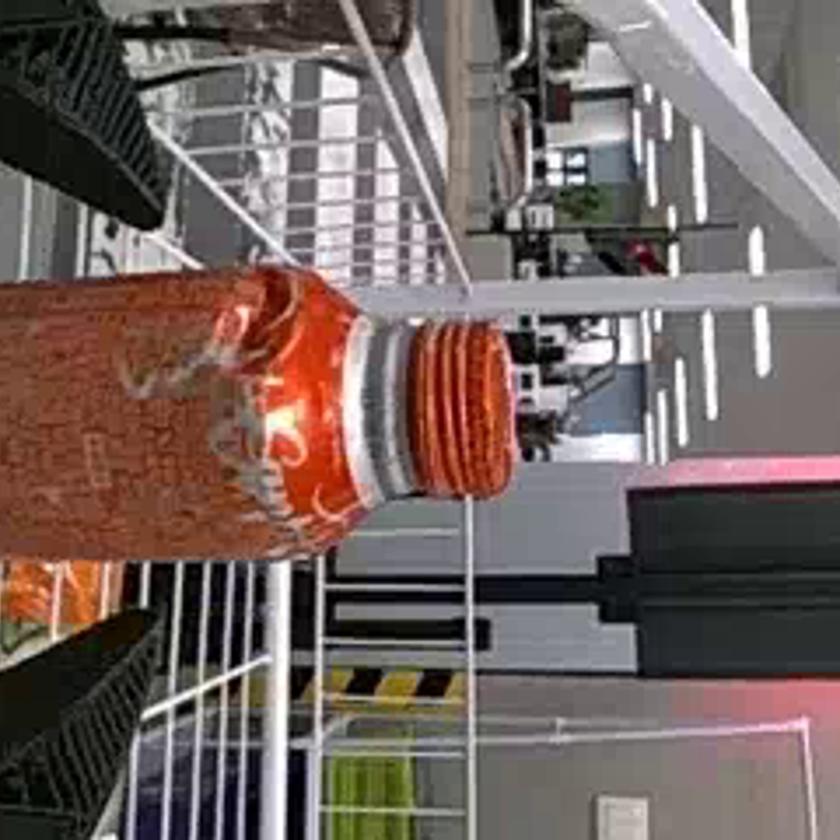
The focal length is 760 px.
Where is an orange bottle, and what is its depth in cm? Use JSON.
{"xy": [162, 414], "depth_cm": 13.9}
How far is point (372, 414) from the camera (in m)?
0.149
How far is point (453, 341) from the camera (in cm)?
15.4
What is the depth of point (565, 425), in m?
7.938
